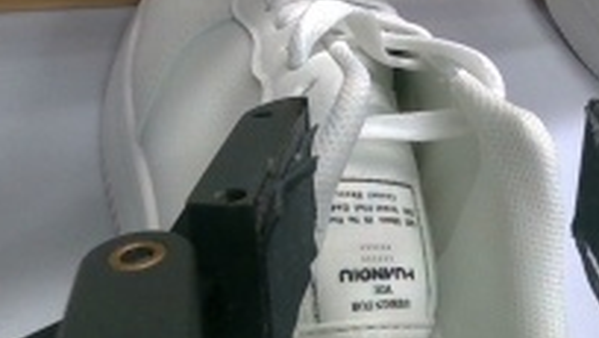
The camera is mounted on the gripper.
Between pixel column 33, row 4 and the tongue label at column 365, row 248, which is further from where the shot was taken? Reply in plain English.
The farther one is pixel column 33, row 4.
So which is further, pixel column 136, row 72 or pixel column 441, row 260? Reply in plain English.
Pixel column 136, row 72 is further.
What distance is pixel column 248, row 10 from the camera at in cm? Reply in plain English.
Close to 18.9 cm.
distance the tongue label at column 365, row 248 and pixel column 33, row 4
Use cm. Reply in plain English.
Best guess: 16.9 cm.
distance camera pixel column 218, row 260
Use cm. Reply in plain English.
I'd say 8.3 cm.
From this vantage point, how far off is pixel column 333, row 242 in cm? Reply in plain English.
About 16.6 cm from the camera.
